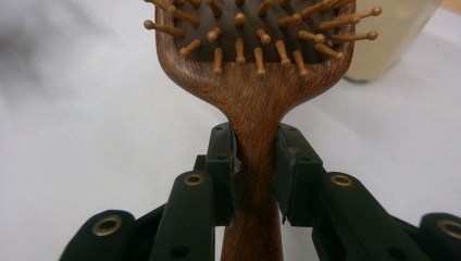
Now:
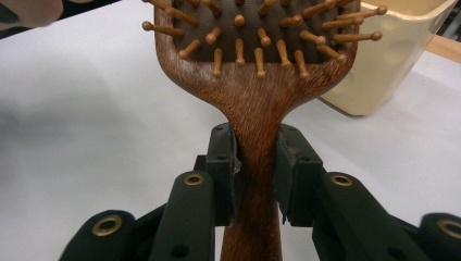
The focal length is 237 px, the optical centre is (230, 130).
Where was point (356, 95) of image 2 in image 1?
[360, 57]
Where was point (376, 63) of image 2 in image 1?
[385, 17]
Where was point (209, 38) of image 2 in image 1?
moved
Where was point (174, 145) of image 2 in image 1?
[161, 116]
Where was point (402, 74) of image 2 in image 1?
[414, 31]
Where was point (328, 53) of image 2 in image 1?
on the gripper
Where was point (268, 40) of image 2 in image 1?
moved
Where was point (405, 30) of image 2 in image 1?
out of view
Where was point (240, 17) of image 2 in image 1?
moved
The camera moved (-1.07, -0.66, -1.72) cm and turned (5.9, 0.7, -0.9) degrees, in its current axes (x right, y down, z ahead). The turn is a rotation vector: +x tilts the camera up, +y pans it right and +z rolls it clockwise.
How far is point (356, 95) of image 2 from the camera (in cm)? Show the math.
Match in image 1: (360, 57)
Lens distortion: small
With the camera's turn undone = (360, 57) rotated by (-5.9, -0.7, 0.9) degrees = (354, 85)
Parallax in y = 85 - 95 = -10 px
Pixels from centre = 85 - 130 = -45 px
Depth = (focal length * move down - pixels from centre * move ahead) / parallax = (237 * (-0.66) - (-45) * (-1.72)) / (-10) = (-156.42 - 77.4) / (-10) = -233.82 / (-10) = 23.4 cm
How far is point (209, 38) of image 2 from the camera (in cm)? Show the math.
Match in image 1: it moved, so can't triangulate
Depth by eye ~ 7.7 cm
